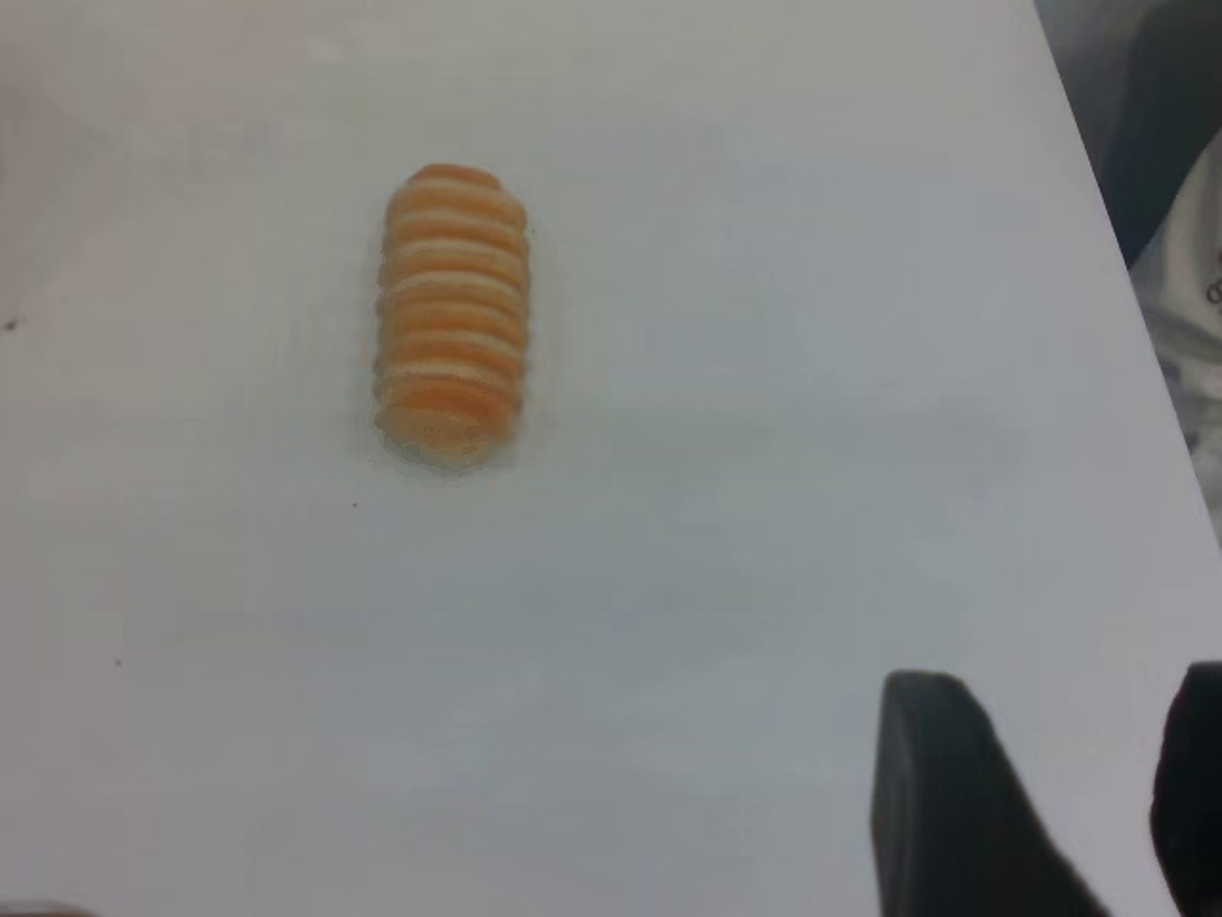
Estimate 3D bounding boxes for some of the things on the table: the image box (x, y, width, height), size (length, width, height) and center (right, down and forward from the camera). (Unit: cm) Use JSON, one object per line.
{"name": "orange ridged bread roll", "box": [374, 164, 155, 302], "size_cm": [13.8, 6.1, 4.3], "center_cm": [-6.7, -6.1, 50.0]}

